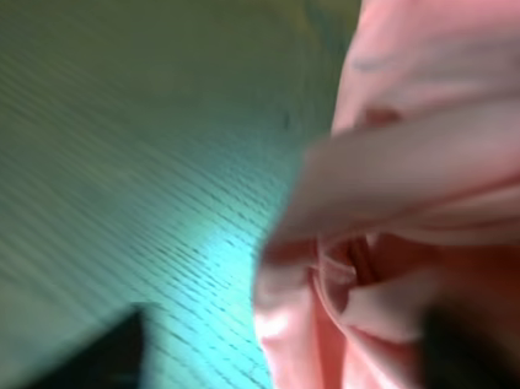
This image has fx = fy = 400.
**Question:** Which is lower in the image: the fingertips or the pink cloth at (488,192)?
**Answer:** The fingertips are lower in the image.

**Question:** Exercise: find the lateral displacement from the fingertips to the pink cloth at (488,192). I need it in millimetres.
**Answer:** Probably 62 millimetres right.

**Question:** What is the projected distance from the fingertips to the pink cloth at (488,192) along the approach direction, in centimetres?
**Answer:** 3.8 centimetres along the approach axis.

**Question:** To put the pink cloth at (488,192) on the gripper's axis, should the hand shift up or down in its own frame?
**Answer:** Move up.

